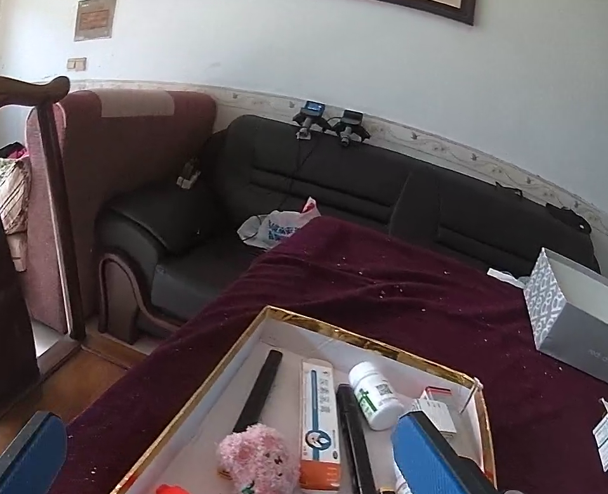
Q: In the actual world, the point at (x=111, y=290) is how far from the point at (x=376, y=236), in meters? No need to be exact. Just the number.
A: 1.02
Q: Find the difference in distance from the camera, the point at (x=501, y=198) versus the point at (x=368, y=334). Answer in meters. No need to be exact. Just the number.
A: 1.08
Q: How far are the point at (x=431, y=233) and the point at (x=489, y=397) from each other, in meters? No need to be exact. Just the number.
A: 1.18
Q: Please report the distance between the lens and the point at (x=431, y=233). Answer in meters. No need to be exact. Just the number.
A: 1.50
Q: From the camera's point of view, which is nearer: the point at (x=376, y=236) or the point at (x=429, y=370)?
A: point at (x=429, y=370)
